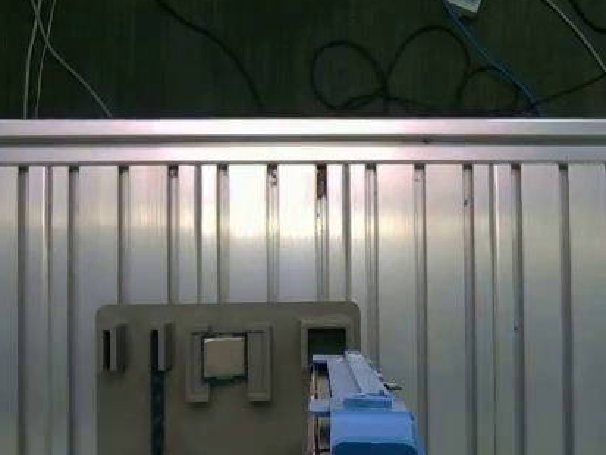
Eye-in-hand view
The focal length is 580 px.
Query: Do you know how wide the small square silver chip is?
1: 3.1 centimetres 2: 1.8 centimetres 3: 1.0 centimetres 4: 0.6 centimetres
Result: 1
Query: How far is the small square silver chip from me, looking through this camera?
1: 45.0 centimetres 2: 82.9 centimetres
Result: 1
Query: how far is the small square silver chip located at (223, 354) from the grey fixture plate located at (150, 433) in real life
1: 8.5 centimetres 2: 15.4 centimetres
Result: 1
